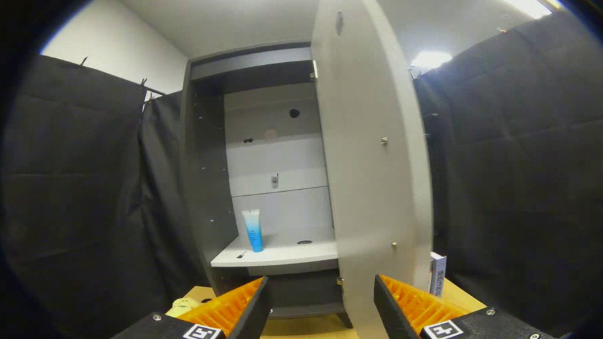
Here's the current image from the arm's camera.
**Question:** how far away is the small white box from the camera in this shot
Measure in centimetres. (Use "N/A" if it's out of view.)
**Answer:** 44.2 cm.

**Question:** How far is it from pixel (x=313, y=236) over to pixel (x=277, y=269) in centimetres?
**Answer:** 21.0 cm.

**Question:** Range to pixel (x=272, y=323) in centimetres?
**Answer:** 52.0 cm.

